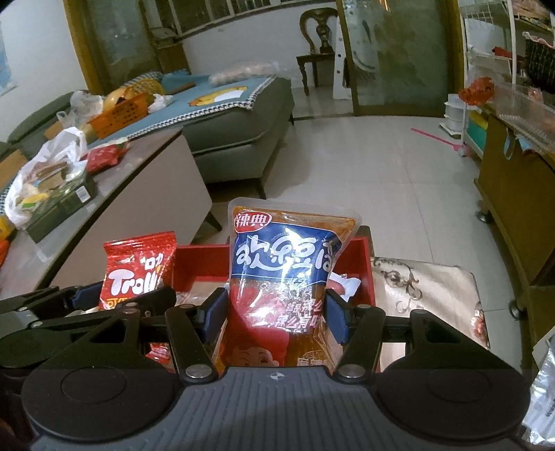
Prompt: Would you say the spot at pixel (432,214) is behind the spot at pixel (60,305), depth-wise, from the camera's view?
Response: yes

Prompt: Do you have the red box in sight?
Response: yes

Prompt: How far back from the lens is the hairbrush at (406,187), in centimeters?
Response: not visible

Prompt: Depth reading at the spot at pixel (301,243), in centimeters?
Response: 13.6

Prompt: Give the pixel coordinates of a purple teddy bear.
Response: can't see any purple teddy bear

